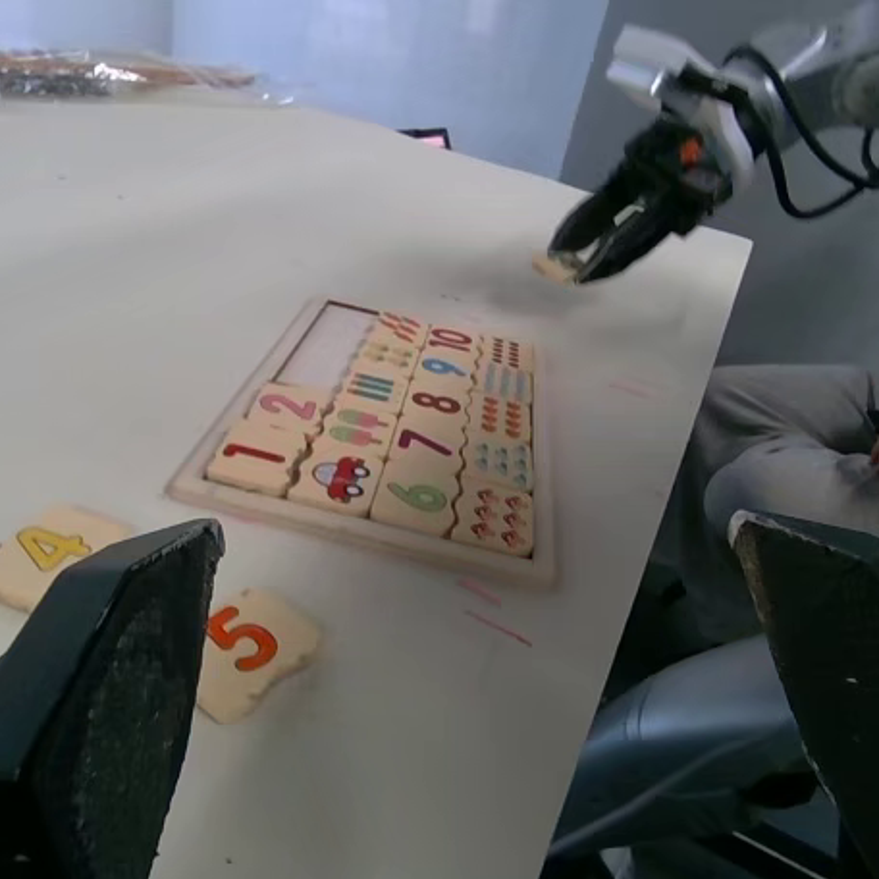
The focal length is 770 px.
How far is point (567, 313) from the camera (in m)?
0.472
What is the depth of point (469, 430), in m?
0.311
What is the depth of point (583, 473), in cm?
31.1
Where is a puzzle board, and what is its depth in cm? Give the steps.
Location: (390, 432)
Edge pixels: (239, 391), (550, 468)
Size in pixels = sqrt((550 - 239)**2 + (468 - 391)**2) = 320 px
Actual size ~ 12.6 cm
Distance from the camera = focal length * actual size / size in pixels = 770 * 12.6 / 320 = 30.3 cm
